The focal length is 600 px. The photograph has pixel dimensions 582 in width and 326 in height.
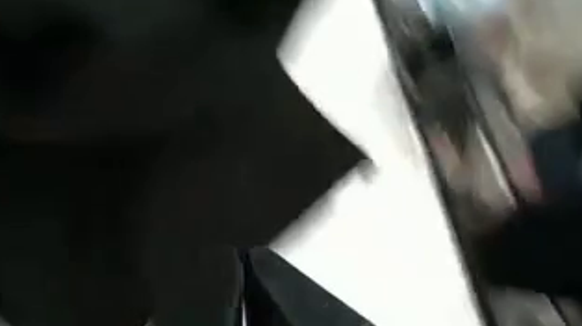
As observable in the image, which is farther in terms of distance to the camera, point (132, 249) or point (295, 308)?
point (132, 249)

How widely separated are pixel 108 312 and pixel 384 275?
192 millimetres

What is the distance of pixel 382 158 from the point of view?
0.428 meters

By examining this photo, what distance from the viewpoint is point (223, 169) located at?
30.7 cm

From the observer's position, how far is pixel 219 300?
3.23 inches

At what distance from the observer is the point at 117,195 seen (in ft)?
0.862

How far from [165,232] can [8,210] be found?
0.238 ft

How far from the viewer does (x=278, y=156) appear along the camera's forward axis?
13.22 inches

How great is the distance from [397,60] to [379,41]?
0.81 inches

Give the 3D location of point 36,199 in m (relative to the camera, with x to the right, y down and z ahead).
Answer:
(-0.107, 0.015, 0.239)

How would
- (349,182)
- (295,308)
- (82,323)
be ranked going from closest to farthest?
(295,308), (82,323), (349,182)

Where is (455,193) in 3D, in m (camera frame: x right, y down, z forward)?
(0.115, 0.022, 0.460)

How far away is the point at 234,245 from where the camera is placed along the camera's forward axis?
297 mm

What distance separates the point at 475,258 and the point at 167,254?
0.835 ft

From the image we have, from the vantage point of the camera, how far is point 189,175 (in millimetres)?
292

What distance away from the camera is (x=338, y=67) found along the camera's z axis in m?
0.441

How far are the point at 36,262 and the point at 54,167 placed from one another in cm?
4.3

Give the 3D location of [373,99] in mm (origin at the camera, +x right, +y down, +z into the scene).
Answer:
(57, -46, 452)

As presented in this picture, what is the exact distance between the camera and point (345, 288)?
0.354 meters

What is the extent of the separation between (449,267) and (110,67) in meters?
0.271

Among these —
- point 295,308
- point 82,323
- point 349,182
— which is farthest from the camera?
point 349,182

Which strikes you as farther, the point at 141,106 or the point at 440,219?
the point at 440,219
